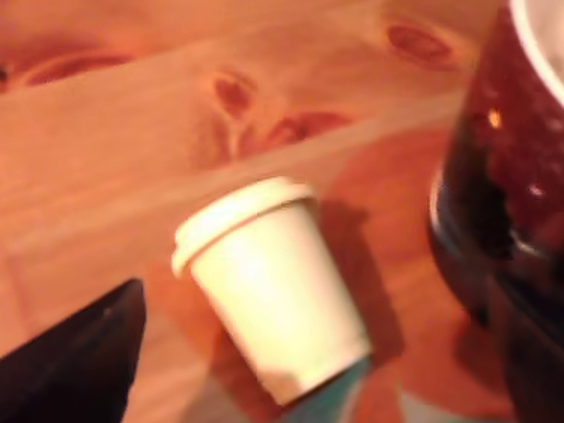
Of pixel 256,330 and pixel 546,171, pixel 256,330 is lower.
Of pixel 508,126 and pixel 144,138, pixel 144,138 is lower.
